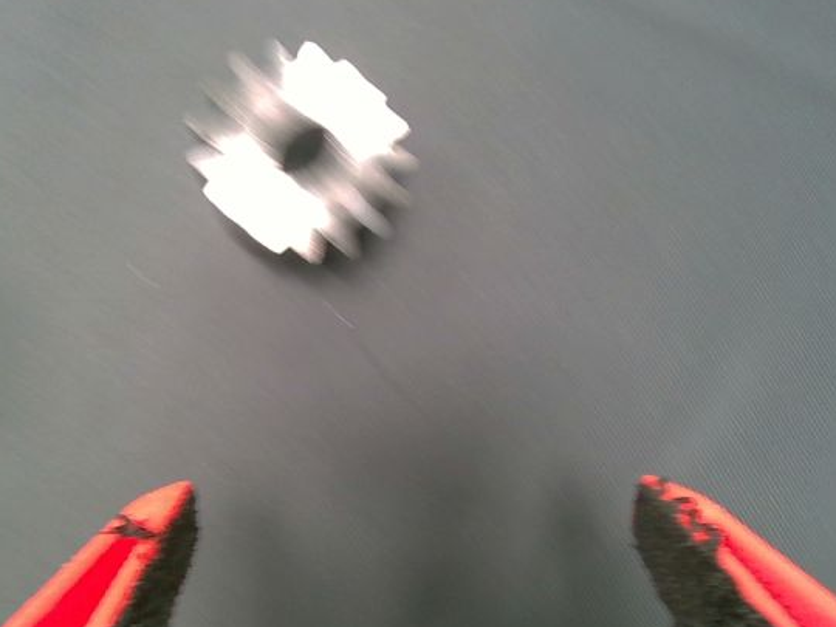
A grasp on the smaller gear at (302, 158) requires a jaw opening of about 5.0 cm.
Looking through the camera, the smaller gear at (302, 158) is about 13.4 cm away.
